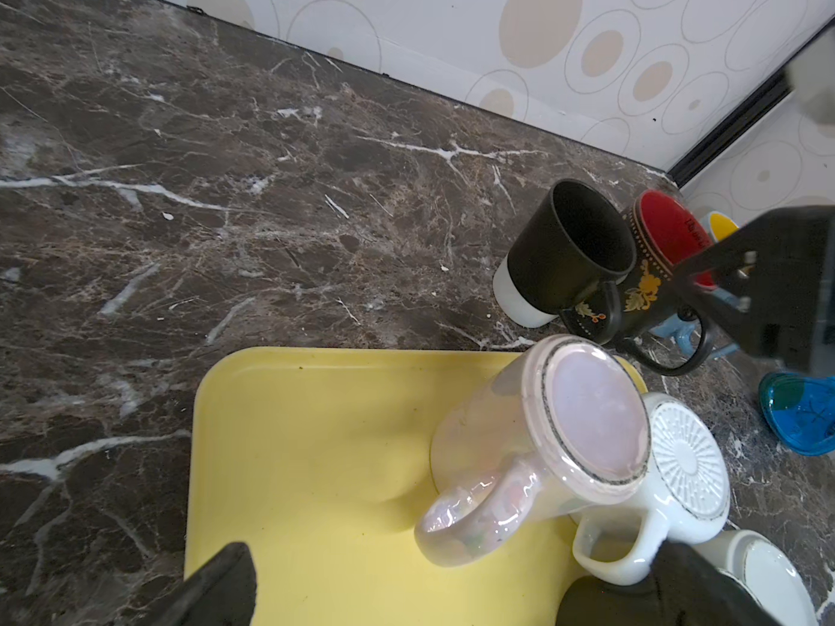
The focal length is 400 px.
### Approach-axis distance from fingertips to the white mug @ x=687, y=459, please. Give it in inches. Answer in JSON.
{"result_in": 5.6}

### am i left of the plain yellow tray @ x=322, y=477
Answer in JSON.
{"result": false}

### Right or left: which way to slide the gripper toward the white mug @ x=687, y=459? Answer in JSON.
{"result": "right"}

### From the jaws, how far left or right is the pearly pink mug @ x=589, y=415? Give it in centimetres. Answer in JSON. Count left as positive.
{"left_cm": -6.8}

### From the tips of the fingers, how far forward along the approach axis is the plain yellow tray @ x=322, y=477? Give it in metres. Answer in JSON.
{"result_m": 0.120}

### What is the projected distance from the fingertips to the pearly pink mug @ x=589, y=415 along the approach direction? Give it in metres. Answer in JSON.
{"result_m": 0.102}

